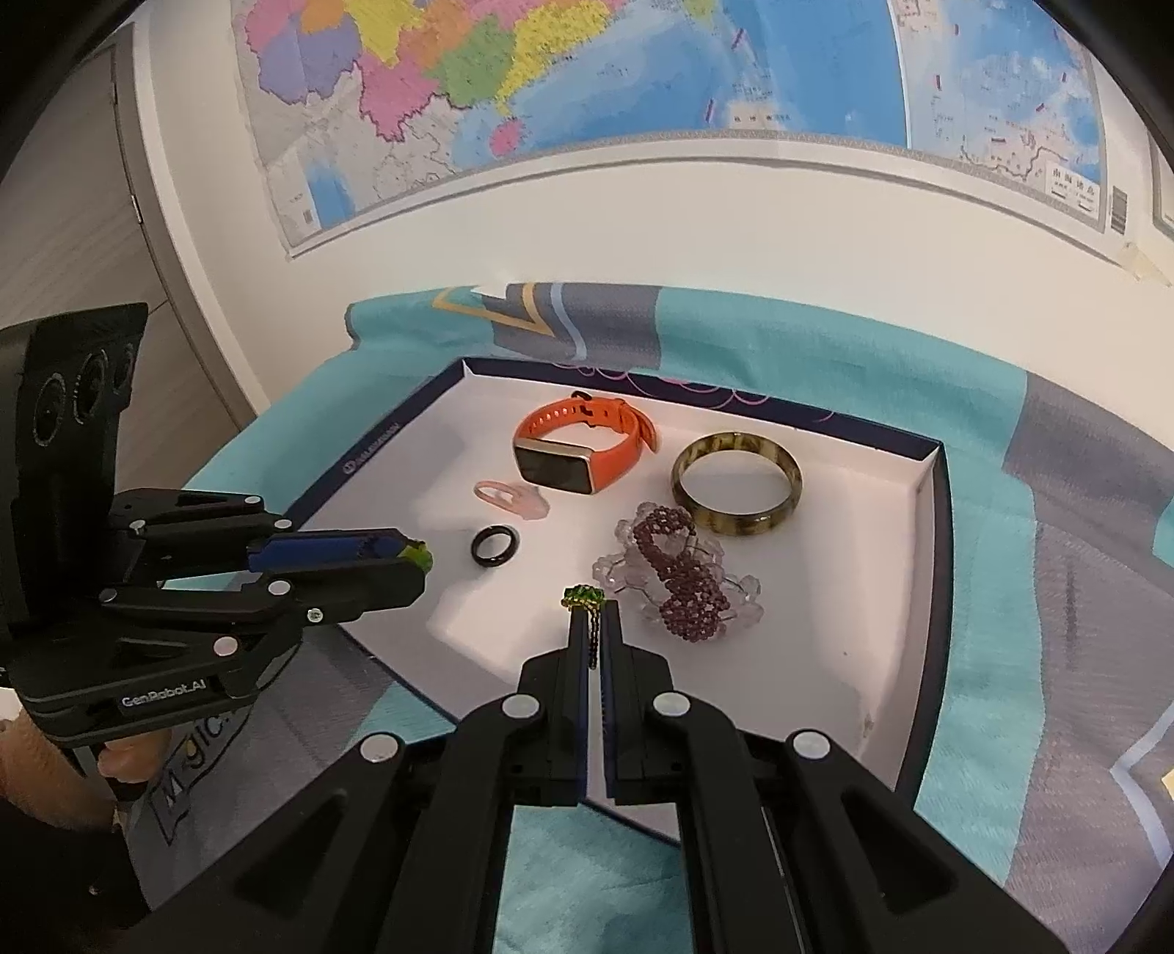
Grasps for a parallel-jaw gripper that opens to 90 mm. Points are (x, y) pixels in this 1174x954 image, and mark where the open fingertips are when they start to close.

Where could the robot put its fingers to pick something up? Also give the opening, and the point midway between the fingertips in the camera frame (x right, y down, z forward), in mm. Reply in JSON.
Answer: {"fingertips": [[507, 435], [619, 500]], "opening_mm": 88, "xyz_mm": [-17, -22, 229]}

